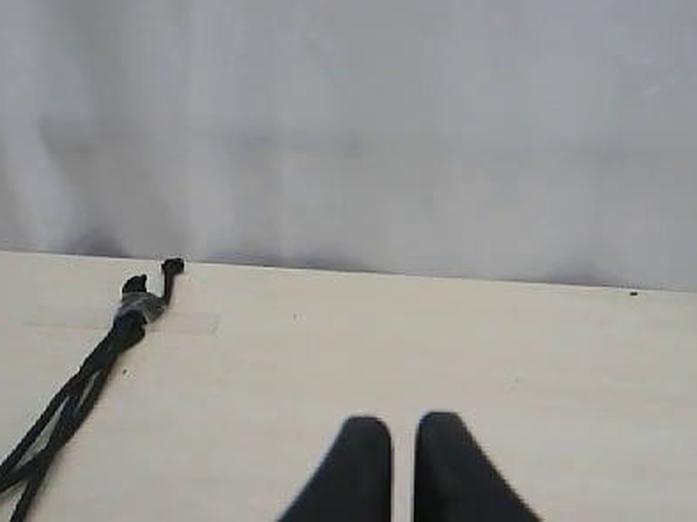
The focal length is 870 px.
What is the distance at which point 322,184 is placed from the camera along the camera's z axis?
2.382 feet

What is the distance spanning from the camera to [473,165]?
0.699 metres

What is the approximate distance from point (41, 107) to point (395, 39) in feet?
0.968

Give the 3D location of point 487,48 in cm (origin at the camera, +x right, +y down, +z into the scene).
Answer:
(10.4, -15.9, 65.5)

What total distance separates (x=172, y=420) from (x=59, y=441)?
66 millimetres

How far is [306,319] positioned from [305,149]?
0.143 meters

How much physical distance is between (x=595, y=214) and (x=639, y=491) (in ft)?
0.931

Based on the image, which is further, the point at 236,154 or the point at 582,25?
the point at 236,154

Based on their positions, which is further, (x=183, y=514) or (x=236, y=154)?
(x=236, y=154)

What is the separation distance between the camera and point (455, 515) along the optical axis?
0.284 ft

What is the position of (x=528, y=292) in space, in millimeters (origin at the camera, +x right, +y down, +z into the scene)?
(149, 26, 719)

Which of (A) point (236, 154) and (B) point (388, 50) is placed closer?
(B) point (388, 50)

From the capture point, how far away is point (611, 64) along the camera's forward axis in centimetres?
64.7

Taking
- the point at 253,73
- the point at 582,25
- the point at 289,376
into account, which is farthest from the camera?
the point at 253,73

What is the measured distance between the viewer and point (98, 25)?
688 millimetres

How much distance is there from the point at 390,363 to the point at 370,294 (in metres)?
0.117

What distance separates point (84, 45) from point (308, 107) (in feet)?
0.595

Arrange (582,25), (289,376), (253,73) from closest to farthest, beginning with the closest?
(289,376) < (582,25) < (253,73)

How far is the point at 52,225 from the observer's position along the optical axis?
2.553 feet

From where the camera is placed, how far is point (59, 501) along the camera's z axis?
0.469m

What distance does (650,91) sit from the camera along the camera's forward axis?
652mm

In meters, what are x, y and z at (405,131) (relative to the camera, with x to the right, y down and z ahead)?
(0.046, -0.103, 0.694)

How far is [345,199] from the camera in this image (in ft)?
2.392
